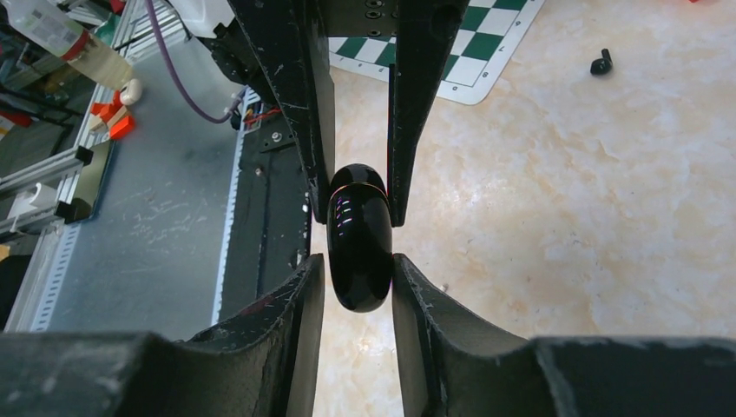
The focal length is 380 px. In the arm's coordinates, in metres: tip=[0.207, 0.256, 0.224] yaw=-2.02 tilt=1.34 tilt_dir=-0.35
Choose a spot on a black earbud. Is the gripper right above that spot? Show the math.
Black earbud: pixel (601, 65)
Going straight down, the gripper lands at: (358, 262)
Error right in the image ~ 0.164 m
Error up in the image ~ 0.232 m
Image right, in the arm's axes = (cos(yaw), sin(yaw)) = (cos(-2.02), sin(-2.02)) = (-0.434, -0.901)
Image up, in the arm's axes = (-sin(yaw), cos(yaw)) = (0.901, -0.434)
Move = error right * image right + error up * image up = 0.164 * (-0.434, -0.901) + 0.232 * (0.901, -0.434) = (0.138, -0.248) m
New position = tip + move = (0.207, 0.256) + (0.138, -0.248) = (0.345, 0.008) m
Distance to move = sqrt(0.138**2 + (-0.248)**2) = 0.284 m
Lined up (within 0.02 m)? 0.284 >= 0.02, so no
